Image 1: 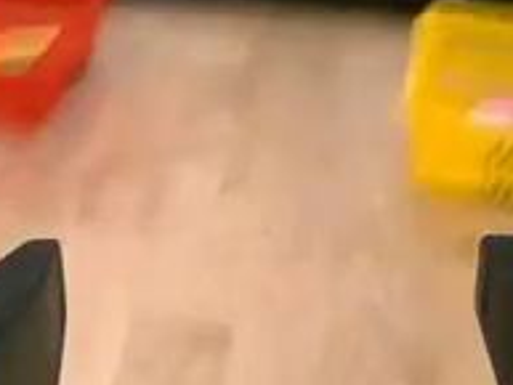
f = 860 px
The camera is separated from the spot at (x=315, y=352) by 40.0cm.
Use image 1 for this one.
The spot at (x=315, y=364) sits 39.5cm from the camera.
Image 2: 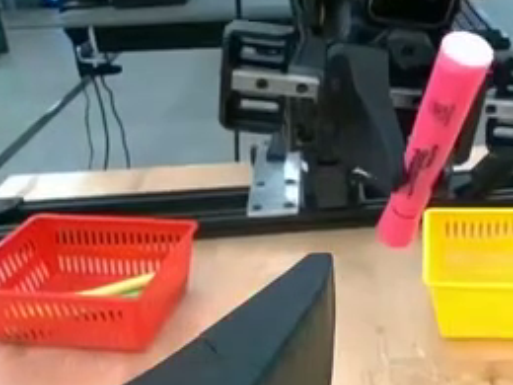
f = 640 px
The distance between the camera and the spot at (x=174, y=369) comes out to 7.0cm.
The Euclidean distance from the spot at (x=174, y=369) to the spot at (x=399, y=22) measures 29.4cm.
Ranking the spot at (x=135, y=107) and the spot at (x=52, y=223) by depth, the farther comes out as the spot at (x=135, y=107).
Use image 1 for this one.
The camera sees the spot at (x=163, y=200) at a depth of 46.7cm.
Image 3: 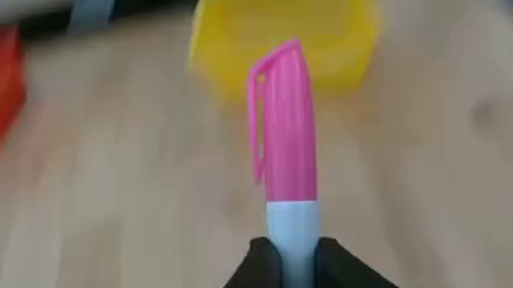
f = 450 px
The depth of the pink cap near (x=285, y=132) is 10.4cm.
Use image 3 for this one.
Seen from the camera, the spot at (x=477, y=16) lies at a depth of 43.4cm.
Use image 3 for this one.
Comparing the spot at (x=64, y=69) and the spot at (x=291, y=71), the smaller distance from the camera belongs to the spot at (x=291, y=71).
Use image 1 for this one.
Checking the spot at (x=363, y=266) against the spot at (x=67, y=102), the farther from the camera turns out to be the spot at (x=67, y=102).
